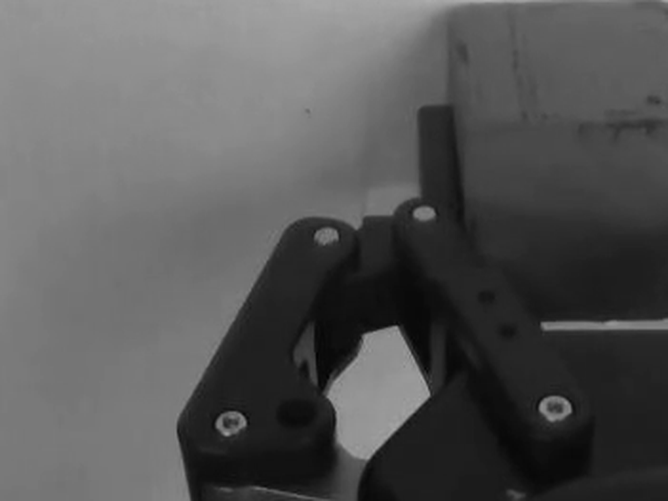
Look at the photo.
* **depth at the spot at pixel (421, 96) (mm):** 275
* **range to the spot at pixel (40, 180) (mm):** 288
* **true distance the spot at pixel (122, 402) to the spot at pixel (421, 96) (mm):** 124
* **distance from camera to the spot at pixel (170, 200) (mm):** 291
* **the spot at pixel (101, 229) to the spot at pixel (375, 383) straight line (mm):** 86
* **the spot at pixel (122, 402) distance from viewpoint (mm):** 327
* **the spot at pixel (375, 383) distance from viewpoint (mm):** 323
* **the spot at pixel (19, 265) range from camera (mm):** 302
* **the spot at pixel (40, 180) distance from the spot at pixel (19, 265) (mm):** 27
